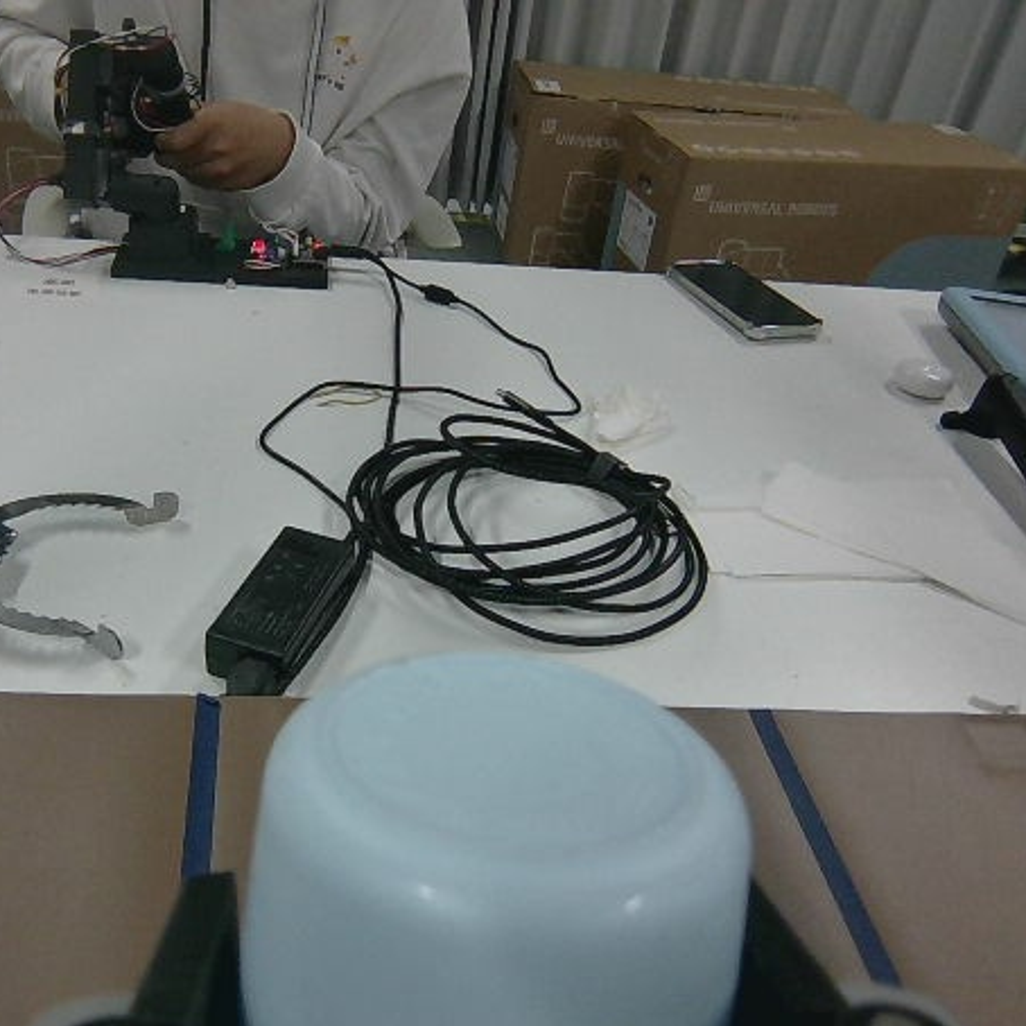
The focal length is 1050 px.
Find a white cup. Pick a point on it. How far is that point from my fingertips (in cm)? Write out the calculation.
Where the fingertips would meet: pixel (463, 921), depth ≈ 16.0 cm
White cup: pixel (500, 882), depth ≈ 10.7 cm
Forward = object depth - fingertip depth = 10.7 - 16.0 = -5.3 cm
Right of the fingertips ≈ 0.0 cm
Down from the fingertips ≈ -2.3 cm
Total distance = √(forward² + right² + down²) = √((-5.3)² + 0.0² + (-2.3)²) = 5.8 cm
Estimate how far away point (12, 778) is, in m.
0.398
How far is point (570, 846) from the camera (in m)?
0.111
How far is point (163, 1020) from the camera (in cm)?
11.4
